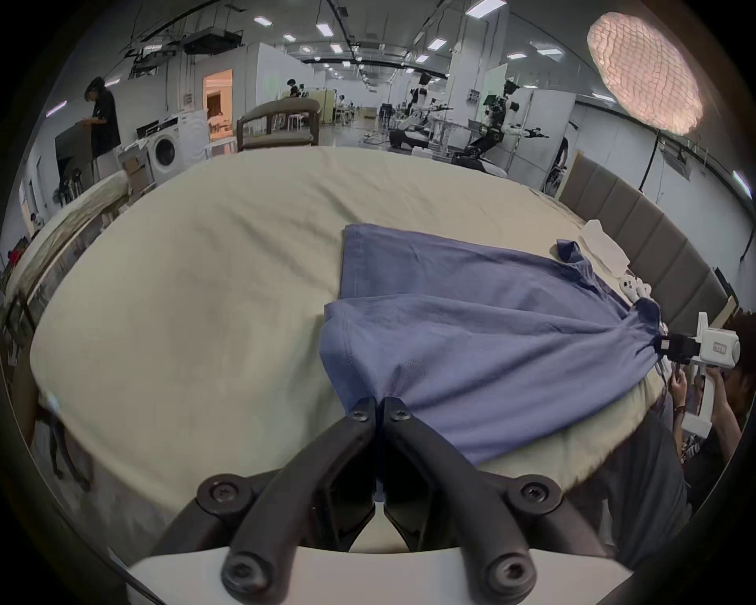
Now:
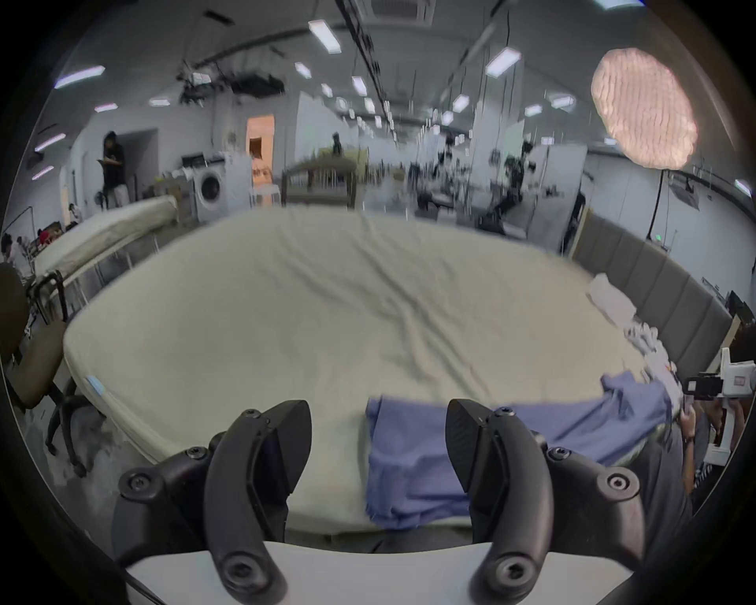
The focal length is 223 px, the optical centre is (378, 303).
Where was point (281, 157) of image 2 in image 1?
[241, 109]
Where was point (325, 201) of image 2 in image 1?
[286, 143]
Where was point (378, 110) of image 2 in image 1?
[347, 54]
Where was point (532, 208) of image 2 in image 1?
[513, 150]
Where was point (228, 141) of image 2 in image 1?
[183, 103]
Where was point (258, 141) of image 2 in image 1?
[216, 97]
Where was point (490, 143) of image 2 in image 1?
[468, 82]
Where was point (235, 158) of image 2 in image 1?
[188, 116]
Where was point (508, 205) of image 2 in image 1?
[488, 144]
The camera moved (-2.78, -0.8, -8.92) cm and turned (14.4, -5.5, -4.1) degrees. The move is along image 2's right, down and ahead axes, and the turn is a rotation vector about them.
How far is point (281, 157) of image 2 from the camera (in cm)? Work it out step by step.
Match in image 1: (241, 109)
Lens distortion: too large to triangulate
Depth: about 582.5 cm
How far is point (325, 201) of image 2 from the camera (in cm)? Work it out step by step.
Match in image 1: (286, 143)
Lens distortion: too large to triangulate
Depth: about 158.4 cm
